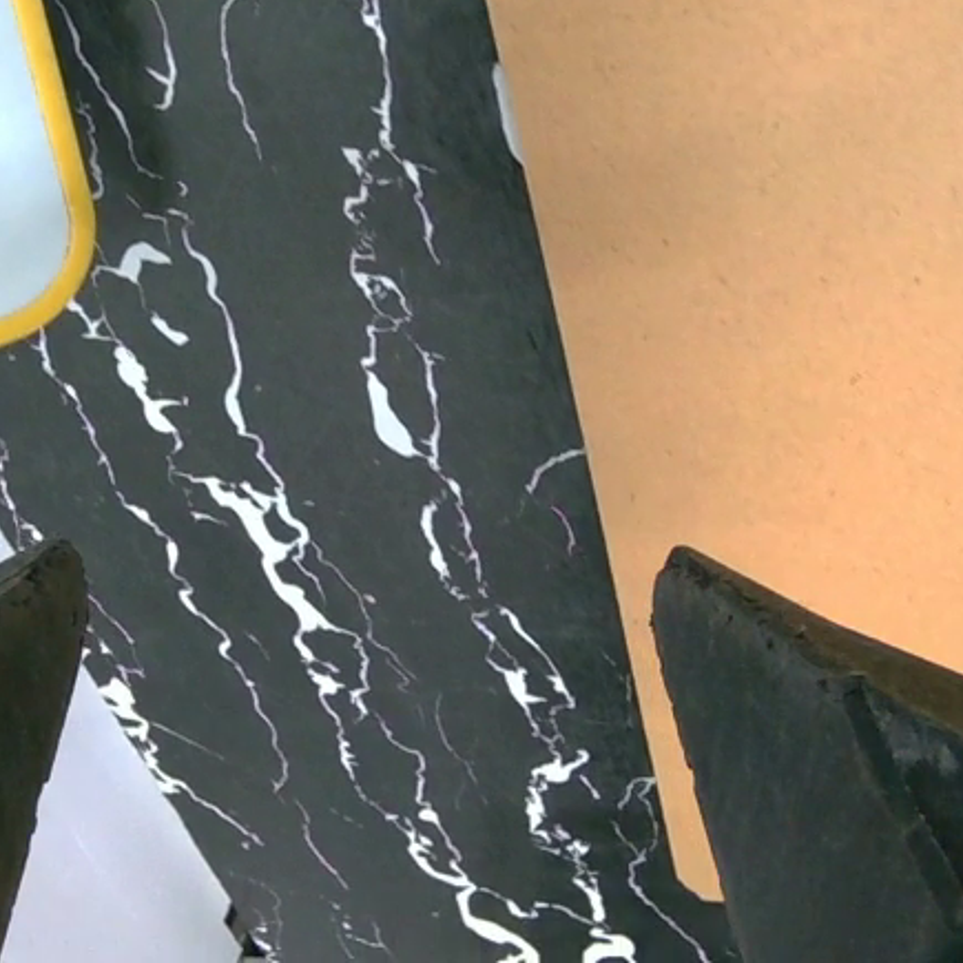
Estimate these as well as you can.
Question: How far does the arm still need to advance before the fingertips are even with the plain brown backing board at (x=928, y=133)? Use inches. A rough figure will do.
Answer: About 3 inches.

Question: How far must the arm move sideways so the gripper is aligned with the plain brown backing board? Use inches. A rough figure will do.
Answer: Right 4 inches.

